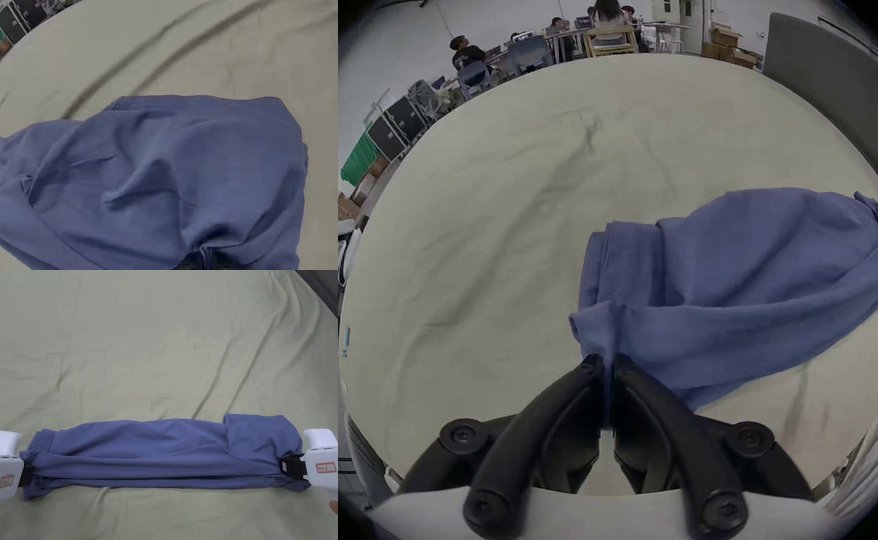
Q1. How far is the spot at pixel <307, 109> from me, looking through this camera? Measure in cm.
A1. 16.1 cm.

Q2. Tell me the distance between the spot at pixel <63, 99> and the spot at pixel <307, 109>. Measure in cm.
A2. 32.8 cm.

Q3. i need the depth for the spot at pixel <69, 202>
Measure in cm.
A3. 15.0 cm.

